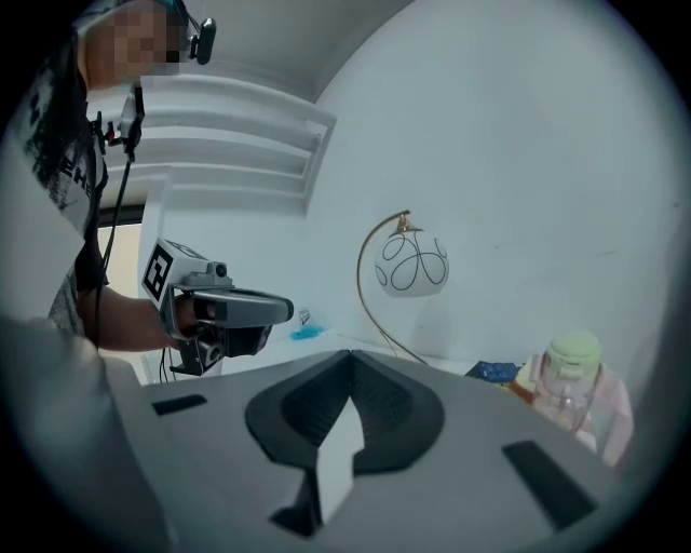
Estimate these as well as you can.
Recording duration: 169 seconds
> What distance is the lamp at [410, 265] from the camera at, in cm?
Roughly 23.8 cm
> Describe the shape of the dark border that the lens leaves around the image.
Rounded, dark at the corners
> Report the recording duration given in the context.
The recording duration is 169 seconds.
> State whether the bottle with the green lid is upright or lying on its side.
Upright
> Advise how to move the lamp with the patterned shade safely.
Hold its stand, not the shade
